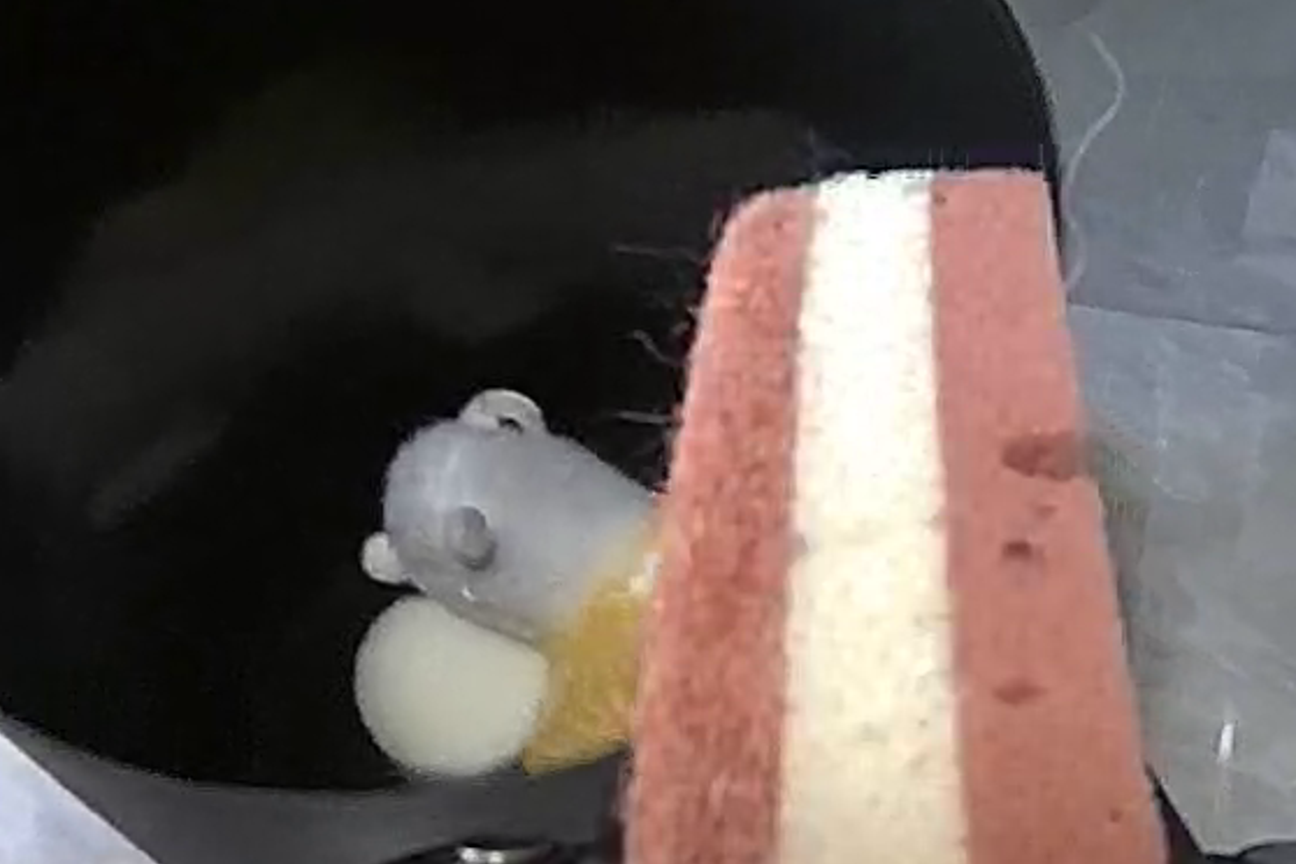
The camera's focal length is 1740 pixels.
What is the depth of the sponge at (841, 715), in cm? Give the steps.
Actual span ≈ 2.9 cm
Endpoints: (633, 723), (1139, 704)
Apparent span = √((1139 − 633)² + (723 − 704)²) = 506 px
Distance from the camera = focal length × actual span / apparent span = 1740 × 2.9 / 506 = 10.0 cm
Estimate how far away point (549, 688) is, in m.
0.461
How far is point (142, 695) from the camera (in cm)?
38.7
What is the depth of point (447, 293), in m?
0.450
